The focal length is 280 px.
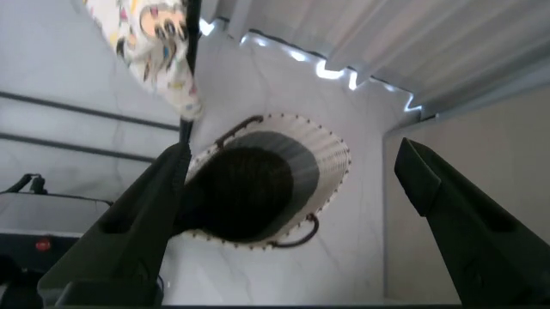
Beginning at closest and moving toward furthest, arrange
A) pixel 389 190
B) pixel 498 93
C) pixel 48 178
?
pixel 48 178 → pixel 498 93 → pixel 389 190

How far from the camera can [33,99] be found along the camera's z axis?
0.97 meters

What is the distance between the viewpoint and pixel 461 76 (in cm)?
137.5

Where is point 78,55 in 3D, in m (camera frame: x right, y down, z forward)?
(-0.740, -0.380, 1.052)

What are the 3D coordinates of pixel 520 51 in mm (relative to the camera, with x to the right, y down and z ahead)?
(1042, -434, 1144)

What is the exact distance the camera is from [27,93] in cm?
96.8

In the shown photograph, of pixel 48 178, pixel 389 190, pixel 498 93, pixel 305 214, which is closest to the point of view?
pixel 305 214

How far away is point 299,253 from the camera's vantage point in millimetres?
1161

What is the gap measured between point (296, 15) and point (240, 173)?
721mm

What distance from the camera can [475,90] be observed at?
4.275ft

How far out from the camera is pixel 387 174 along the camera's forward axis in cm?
138.2

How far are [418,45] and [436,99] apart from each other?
1.315 ft

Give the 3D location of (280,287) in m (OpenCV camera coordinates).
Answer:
(0.034, 0.531, 1.106)

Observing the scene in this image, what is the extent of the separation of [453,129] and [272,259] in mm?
910

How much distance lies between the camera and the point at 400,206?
127.2 centimetres

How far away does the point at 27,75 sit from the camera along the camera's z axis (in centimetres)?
98.1

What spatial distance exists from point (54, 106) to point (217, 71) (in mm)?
622

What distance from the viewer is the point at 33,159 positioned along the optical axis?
0.93 meters

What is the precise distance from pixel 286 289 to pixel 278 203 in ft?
1.16

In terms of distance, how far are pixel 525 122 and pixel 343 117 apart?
27.43 inches

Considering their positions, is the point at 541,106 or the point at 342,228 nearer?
the point at 541,106

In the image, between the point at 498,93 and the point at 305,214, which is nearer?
the point at 305,214

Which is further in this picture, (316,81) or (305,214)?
(316,81)
